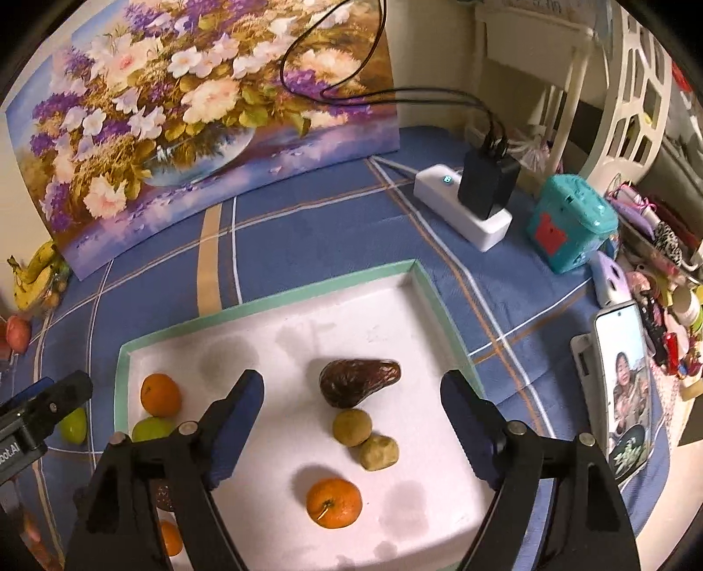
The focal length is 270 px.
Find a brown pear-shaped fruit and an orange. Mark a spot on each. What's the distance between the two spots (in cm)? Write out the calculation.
Brown pear-shaped fruit: at (358, 382), depth ≈ 16.4 cm
Orange: at (334, 503), depth ≈ 12.4 cm
Difference across the image ≈ 6.8 cm
Depth difference = 16.4 − 12.4 = 4.0 cm
Total distance = √(difference across the image² + depth difference²) = √(6.8² + 4.0²) = 7.9 cm
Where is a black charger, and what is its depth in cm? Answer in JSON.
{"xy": [475, 198], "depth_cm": 22.1}
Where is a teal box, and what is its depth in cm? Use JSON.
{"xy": [571, 224], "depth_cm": 18.2}
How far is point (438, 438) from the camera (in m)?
0.163
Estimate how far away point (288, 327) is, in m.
0.217
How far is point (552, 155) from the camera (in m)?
0.269
